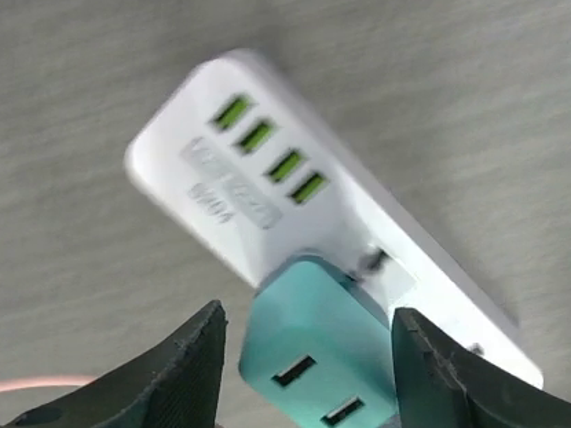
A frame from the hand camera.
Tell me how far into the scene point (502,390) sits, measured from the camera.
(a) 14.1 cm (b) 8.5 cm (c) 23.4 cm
(b) 8.5 cm
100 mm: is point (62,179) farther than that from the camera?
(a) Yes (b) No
(a) Yes
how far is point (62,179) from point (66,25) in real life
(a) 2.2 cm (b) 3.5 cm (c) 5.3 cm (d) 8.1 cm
(c) 5.3 cm
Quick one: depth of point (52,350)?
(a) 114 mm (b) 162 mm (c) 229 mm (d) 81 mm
(c) 229 mm
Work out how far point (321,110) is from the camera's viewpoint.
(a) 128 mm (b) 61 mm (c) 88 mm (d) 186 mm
(d) 186 mm
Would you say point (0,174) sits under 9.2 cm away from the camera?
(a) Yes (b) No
(b) No
